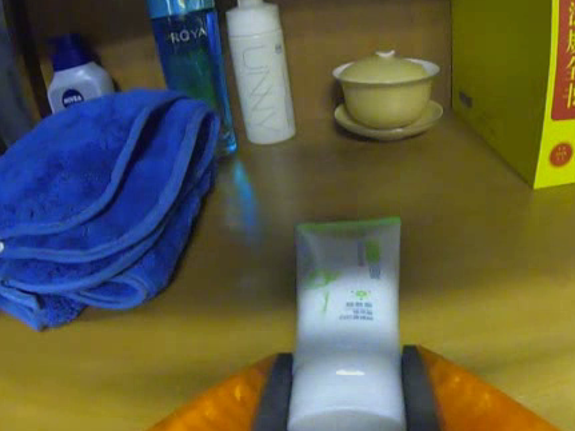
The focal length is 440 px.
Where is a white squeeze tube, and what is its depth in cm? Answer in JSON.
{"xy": [344, 394], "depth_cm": 10.9}
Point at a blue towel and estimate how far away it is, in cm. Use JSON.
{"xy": [96, 187], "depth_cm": 20.0}
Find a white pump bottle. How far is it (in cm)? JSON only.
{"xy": [250, 20], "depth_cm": 31.5}
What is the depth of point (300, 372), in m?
0.12
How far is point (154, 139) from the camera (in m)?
0.23
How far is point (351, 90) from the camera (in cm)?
33.7
